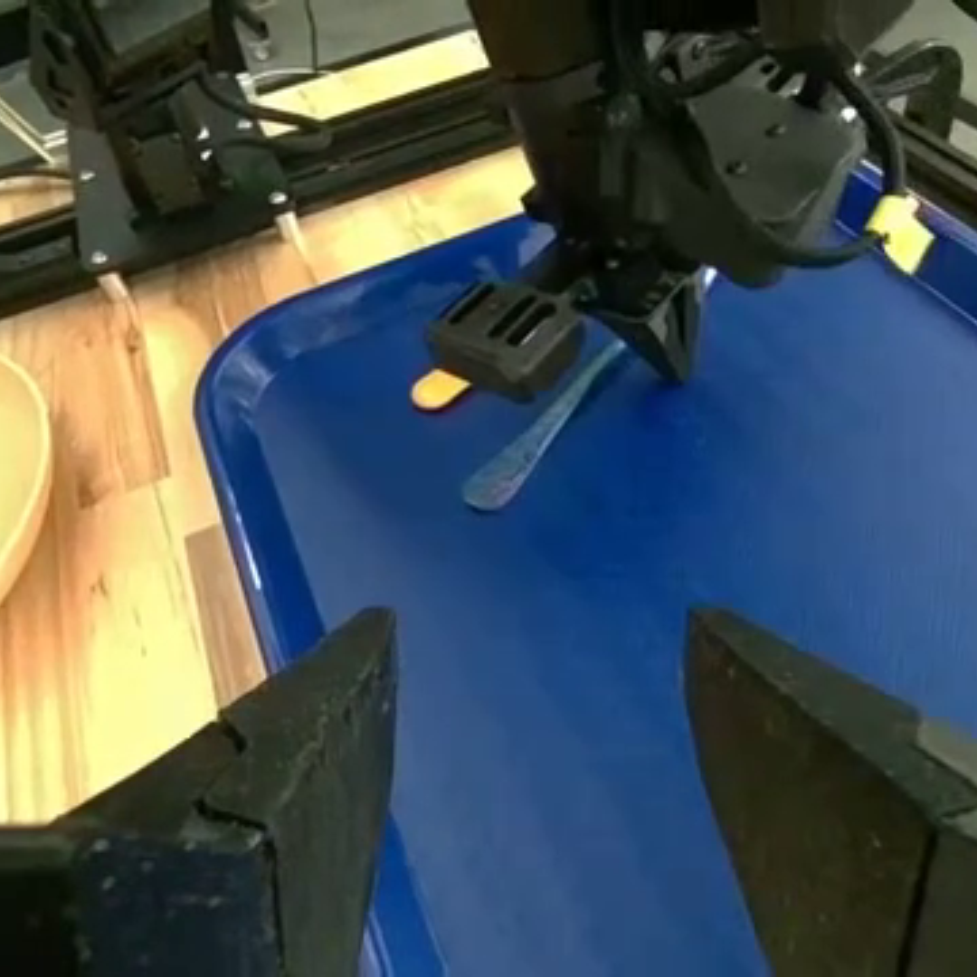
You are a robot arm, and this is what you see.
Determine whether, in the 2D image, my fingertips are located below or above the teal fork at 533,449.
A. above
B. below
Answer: B. below
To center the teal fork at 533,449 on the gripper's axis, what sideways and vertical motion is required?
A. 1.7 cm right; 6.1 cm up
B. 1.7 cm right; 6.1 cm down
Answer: B. 1.7 cm right; 6.1 cm down
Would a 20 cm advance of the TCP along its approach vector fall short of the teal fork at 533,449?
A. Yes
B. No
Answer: A. Yes
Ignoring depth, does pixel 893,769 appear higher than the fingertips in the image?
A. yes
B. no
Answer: B. no
